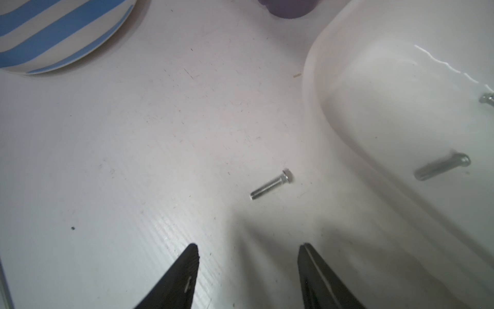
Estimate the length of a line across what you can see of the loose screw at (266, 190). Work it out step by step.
True size ≈ 3.6 cm
Endpoints: (253, 200), (291, 173)
Size in pixels = √((291 - 253)² + (200 - 173)²) = 47 px
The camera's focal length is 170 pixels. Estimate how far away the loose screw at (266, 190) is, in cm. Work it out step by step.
Depth = focal length · true size / size in pixels = 170 · 3.6 / 47 = 13.0 cm
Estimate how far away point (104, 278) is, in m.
0.129
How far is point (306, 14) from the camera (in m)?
0.177
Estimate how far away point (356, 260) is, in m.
0.117
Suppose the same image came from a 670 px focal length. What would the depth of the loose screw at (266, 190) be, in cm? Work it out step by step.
Depth = focal length · true size / size in pixels = 670 · 3.6 / 47 = 51.3 cm
